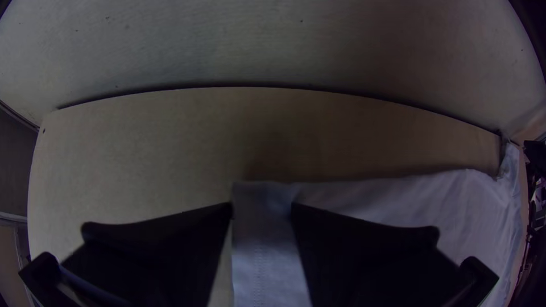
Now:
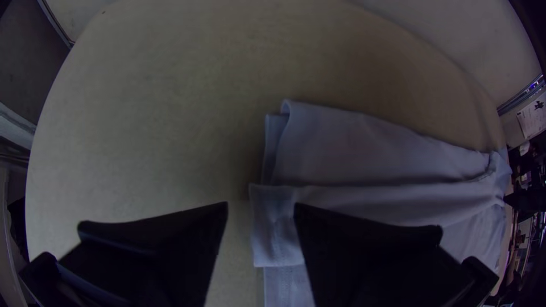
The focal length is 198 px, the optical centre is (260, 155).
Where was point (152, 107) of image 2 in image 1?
out of view
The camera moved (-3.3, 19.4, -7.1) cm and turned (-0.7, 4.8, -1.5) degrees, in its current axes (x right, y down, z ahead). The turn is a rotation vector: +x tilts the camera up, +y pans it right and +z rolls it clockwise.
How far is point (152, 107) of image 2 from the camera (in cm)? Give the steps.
Same point in image 1: out of view, so can't triangulate
Depth: about 14.5 cm
